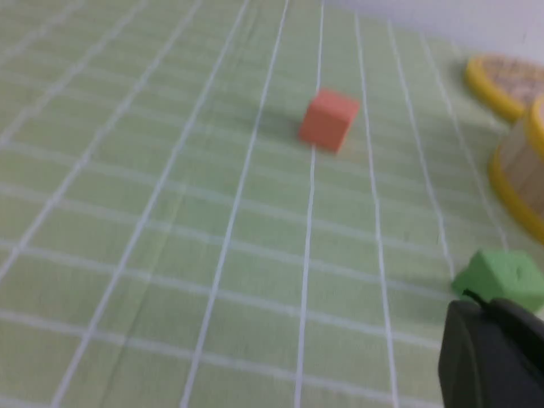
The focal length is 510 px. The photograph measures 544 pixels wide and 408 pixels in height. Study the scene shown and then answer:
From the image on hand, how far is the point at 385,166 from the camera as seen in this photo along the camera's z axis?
1.327ft

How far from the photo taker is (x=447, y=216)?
373 millimetres

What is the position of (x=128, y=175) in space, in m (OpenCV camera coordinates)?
(-0.087, -0.017, 0.313)

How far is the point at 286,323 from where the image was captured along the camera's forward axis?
25.6 cm

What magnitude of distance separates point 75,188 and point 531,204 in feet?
1.044

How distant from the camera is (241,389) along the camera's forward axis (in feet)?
0.727

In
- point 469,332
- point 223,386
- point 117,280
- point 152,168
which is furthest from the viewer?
point 152,168

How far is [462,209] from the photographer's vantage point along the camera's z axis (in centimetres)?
38.5

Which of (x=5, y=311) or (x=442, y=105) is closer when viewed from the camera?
(x=5, y=311)

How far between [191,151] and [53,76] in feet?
0.399

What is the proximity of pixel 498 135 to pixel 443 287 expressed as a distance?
0.266 meters

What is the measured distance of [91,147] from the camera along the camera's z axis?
12.82 inches

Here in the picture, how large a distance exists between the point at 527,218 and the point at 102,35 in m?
0.377

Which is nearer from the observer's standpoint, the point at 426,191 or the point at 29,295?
the point at 29,295

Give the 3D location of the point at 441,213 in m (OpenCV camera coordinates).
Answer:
(0.124, 0.007, 0.373)

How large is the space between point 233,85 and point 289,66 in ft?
0.293

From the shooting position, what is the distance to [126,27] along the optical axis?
470mm

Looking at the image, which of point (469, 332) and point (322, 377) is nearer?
point (469, 332)

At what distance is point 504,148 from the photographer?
16.91 inches

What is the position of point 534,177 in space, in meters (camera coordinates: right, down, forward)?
(0.196, -0.020, 0.380)

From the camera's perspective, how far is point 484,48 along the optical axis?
0.735 m

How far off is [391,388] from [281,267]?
86mm

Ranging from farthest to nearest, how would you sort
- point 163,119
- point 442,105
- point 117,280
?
point 442,105 > point 163,119 > point 117,280
